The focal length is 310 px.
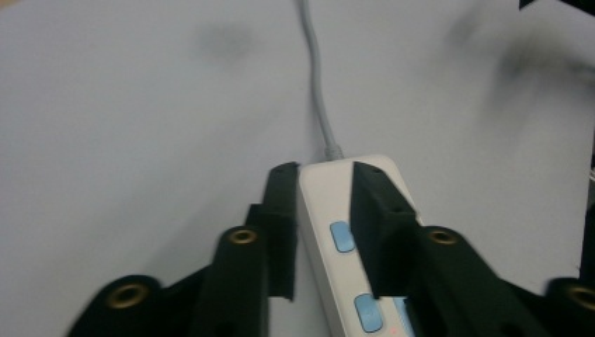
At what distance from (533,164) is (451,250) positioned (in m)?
0.273

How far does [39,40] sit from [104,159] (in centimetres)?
13.6

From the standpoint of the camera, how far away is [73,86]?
23.6 centimetres

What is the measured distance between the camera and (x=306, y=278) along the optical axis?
19.1 cm

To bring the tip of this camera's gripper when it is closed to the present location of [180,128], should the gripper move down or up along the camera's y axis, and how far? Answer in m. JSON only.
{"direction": "up", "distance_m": 0.038}

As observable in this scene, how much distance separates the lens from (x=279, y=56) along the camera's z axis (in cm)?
28.9

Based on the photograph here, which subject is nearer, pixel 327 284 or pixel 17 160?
pixel 327 284

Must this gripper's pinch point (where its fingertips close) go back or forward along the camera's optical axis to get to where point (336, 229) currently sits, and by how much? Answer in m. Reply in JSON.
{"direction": "forward", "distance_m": 0.067}

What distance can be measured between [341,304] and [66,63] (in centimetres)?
27.6

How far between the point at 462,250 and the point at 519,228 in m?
0.220

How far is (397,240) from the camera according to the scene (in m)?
0.077

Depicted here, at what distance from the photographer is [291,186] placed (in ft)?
0.307

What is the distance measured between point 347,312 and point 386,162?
0.333 ft

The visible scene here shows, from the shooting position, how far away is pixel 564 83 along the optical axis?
0.340 meters

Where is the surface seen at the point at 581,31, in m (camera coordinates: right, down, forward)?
(0.374, -0.181, 0.400)

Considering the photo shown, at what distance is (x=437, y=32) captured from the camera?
34.9 cm

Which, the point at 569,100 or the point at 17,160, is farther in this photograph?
the point at 569,100

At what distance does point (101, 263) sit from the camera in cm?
17.9

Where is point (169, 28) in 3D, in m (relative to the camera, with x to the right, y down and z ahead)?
(-0.120, -0.131, 0.283)

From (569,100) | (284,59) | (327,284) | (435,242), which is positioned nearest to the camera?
(435,242)

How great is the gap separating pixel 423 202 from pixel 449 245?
0.578ft

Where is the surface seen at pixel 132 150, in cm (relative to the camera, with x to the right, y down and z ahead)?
(-11.8, -1.3, 21.7)

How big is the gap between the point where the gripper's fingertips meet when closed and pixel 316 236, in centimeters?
7.2

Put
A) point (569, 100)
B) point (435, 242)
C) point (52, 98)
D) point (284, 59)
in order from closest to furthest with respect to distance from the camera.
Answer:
point (435, 242) < point (52, 98) < point (284, 59) < point (569, 100)

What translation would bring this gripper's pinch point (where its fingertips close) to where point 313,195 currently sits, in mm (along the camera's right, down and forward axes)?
(0, 9, 77)

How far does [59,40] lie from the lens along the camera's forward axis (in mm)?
256

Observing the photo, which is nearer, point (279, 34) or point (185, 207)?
point (185, 207)
